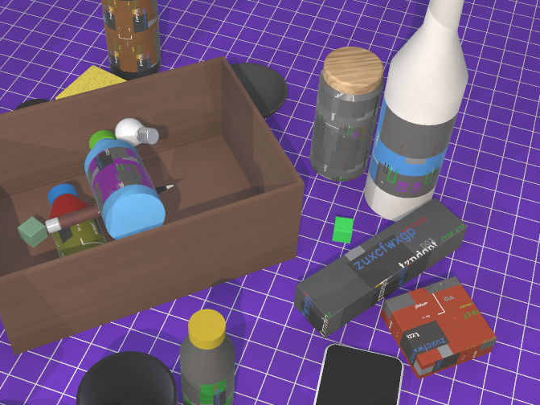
Can you tell how far the box at (x=378, y=267) is from the camera? Measure in inches. Roughly is fine.
=> 33 inches
Find the depth of the bulb at (x=135, y=132). Measure in inches. Roughly is fine.
=> 34 inches
farther from camera: the bottle at (x=121, y=186) or point (x=108, y=78)?
=> point (x=108, y=78)
Does point (x=215, y=396) lie beyond 50 inches of the camera? (Y/N)
=> N
